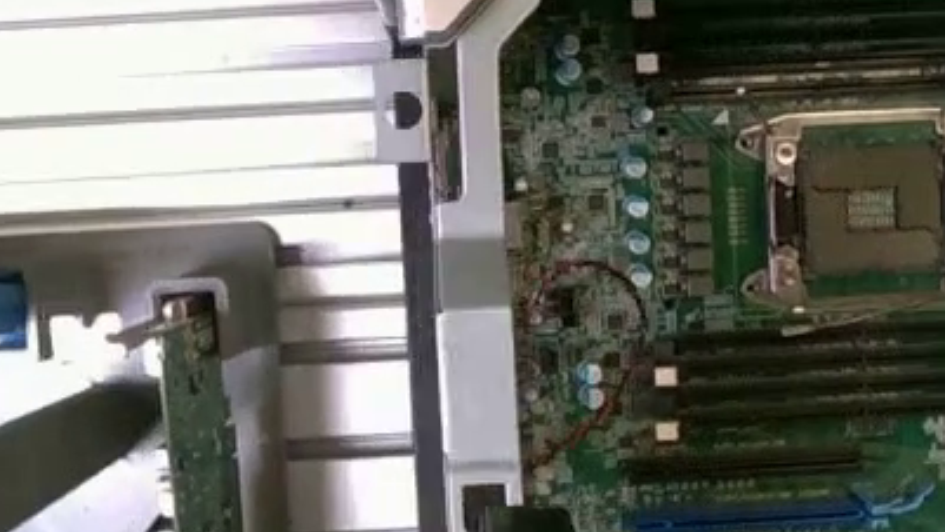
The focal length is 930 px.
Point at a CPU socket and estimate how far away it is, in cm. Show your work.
Location: (873, 191)
Edges: (860, 110), (870, 305)
Size in pixels = √((870 - 860)² + (305 - 110)²) = 195 px
Real size ≈ 7.5 cm
Distance from the camera = focal length · real size / size in pixels = 930 · 7.5 / 195 = 35.8 cm
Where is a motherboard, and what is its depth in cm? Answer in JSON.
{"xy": [858, 236], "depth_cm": 35.6}
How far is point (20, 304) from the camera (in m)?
0.328
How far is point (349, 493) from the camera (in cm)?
37.9
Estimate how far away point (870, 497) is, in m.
0.359
